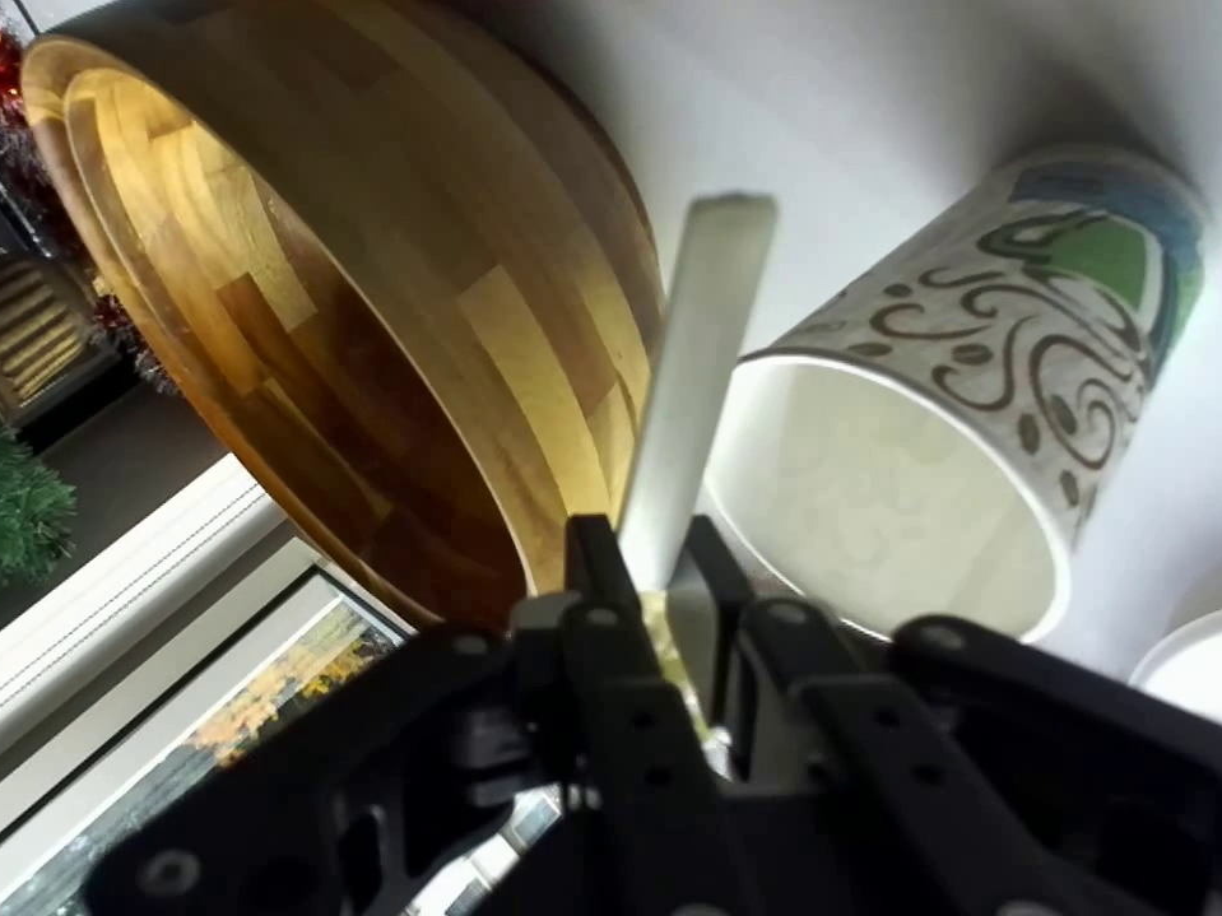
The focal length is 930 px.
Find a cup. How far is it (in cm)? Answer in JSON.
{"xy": [927, 465], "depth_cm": 24.7}
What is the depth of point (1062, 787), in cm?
10.6
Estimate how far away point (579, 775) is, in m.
0.106
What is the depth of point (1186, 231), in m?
0.218
